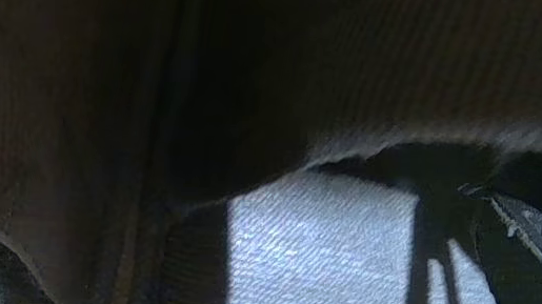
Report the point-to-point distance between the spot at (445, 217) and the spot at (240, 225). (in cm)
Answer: 2.9 centimetres.
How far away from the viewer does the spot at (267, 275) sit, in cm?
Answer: 9.8 centimetres.
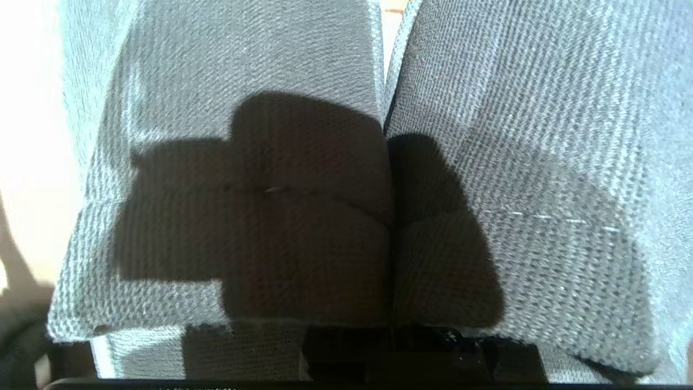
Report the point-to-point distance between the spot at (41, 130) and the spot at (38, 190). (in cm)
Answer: 7.1 centimetres.
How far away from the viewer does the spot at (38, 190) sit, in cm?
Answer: 39.9 centimetres.
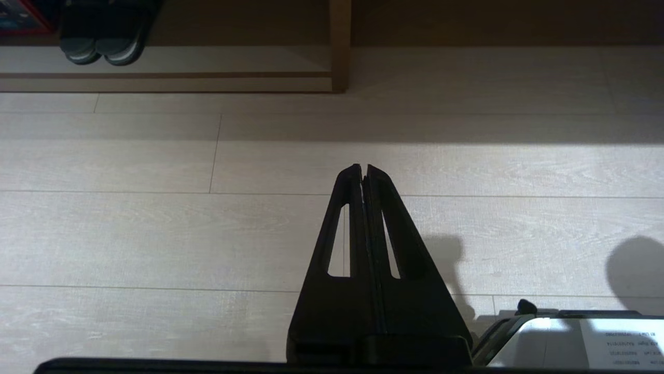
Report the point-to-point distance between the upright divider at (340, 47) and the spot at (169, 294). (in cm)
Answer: 58.1 centimetres.
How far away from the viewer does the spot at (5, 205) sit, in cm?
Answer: 71.2 centimetres.
